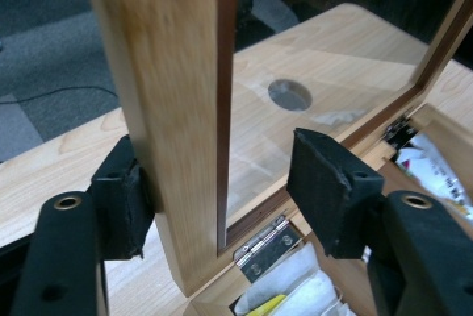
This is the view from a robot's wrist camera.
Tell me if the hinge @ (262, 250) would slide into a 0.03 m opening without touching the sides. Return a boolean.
true
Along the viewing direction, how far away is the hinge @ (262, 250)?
0.143 m
